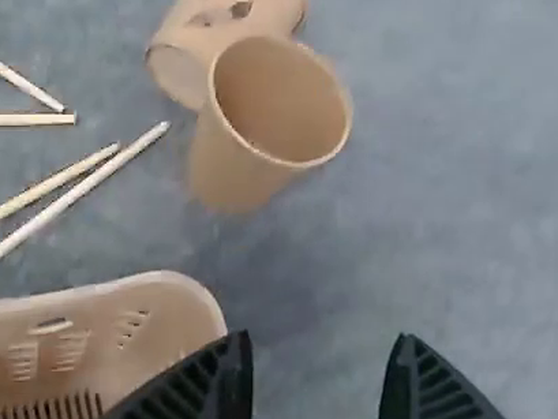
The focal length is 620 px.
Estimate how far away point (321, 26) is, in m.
0.413
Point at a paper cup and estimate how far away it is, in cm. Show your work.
Location: (274, 118)
Edge pixels: (253, 209), (294, 42)
Span in the image = √((294 − 253)² + (209 − 42)²) = 172 px
Actual span ≈ 9.0 cm
Distance from the camera = focal length × actual span ÷ span in the image = 620 × 9.0 ÷ 172 = 32.4 cm
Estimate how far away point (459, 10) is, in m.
0.467
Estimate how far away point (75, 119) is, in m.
0.329
